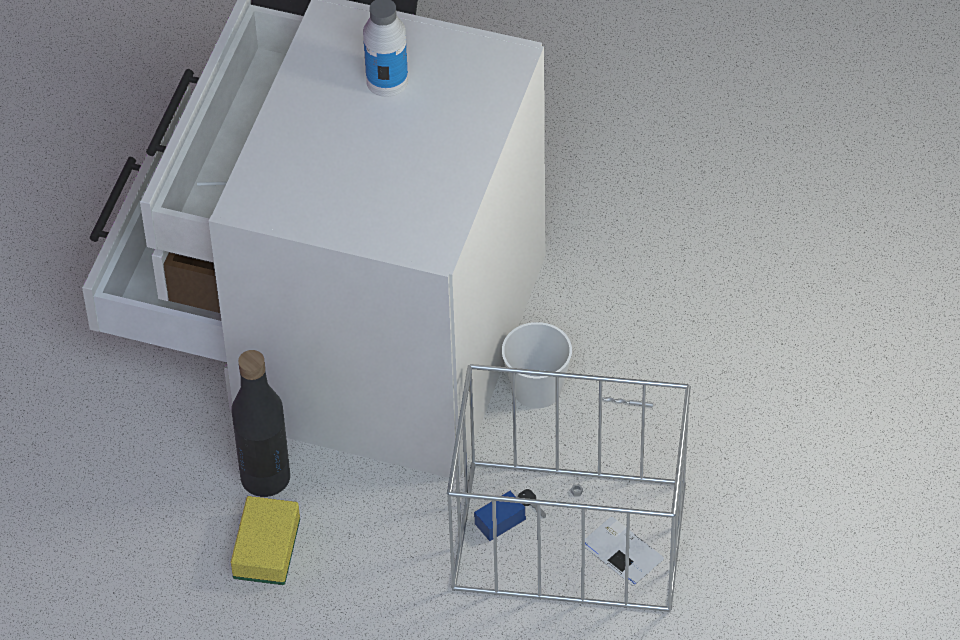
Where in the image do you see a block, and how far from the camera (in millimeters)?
[503,516], 3988 millimeters

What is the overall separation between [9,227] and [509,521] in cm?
78.6

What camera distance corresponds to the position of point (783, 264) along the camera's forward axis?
424.3cm

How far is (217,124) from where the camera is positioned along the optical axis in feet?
13.09

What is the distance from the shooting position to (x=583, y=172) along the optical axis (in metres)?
4.34

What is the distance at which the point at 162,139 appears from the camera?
13.581 ft

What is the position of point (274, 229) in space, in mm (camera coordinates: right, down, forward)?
(-229, -101, 3790)

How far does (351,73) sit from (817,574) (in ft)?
2.61

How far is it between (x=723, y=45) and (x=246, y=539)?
99.2cm

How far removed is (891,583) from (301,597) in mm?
686

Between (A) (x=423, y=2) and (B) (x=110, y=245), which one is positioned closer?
(B) (x=110, y=245)

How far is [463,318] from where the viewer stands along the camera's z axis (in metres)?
3.86

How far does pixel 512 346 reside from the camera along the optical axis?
409.9 cm

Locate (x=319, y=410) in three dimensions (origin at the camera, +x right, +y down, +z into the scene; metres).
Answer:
(-0.190, 0.107, 4.027)

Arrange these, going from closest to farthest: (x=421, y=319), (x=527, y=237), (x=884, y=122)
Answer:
(x=421, y=319), (x=527, y=237), (x=884, y=122)

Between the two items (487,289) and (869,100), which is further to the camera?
(869,100)

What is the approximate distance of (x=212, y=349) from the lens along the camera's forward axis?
4.02 metres

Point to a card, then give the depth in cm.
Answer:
(615,550), 398.6 cm

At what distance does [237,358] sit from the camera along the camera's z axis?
13.105 feet
